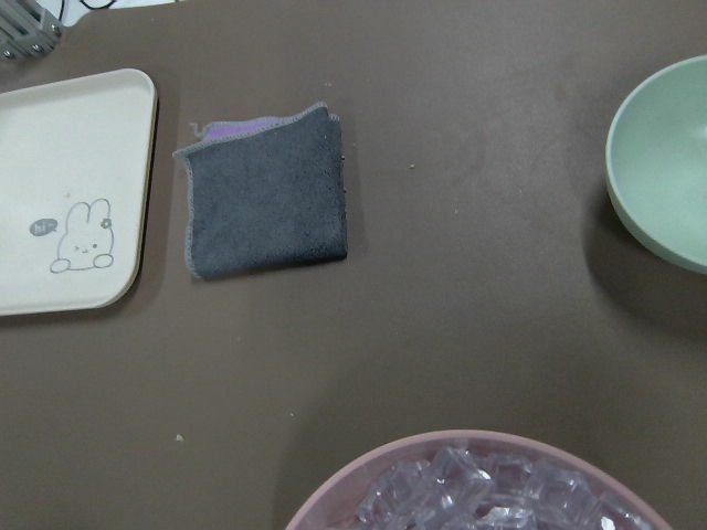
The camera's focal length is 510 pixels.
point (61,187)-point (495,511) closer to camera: point (495,511)
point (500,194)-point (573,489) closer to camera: point (573,489)
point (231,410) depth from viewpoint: 35.6 cm
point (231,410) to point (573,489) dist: 22.5 cm
